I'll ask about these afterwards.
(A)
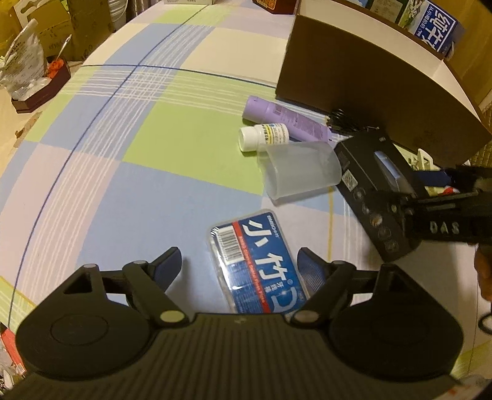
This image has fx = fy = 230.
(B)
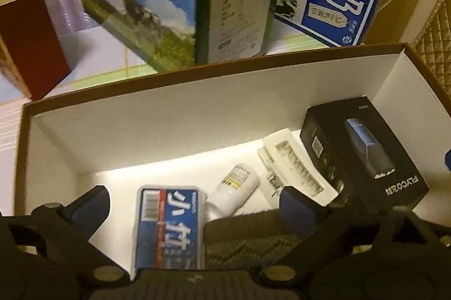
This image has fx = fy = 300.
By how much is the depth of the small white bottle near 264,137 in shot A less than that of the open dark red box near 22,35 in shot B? 3.6 cm.
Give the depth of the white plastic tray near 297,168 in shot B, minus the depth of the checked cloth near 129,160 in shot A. 3.4 cm.
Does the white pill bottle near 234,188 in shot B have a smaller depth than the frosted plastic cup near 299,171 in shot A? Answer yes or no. No.
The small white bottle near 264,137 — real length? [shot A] 4.6 cm.
